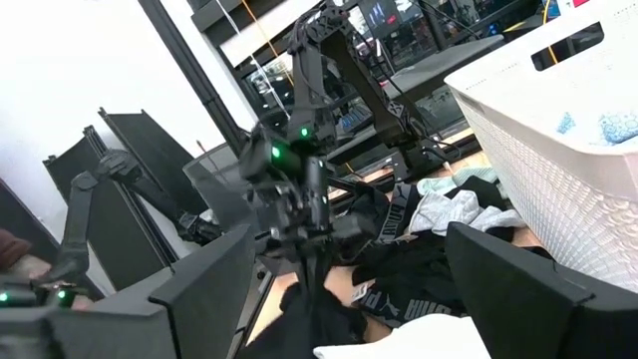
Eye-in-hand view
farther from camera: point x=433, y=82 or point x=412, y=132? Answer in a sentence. Point x=433, y=82 is deeper.
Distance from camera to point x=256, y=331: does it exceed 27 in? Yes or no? No
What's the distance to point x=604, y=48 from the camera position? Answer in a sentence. It's 15.9 in away.
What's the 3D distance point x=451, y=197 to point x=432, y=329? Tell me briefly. About 10.7 in apart.
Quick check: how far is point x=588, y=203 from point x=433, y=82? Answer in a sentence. That's roughly 43.7 in.
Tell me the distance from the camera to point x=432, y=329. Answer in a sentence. That's 12.2 in.
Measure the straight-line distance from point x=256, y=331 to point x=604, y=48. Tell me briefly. Approximately 25.3 in.
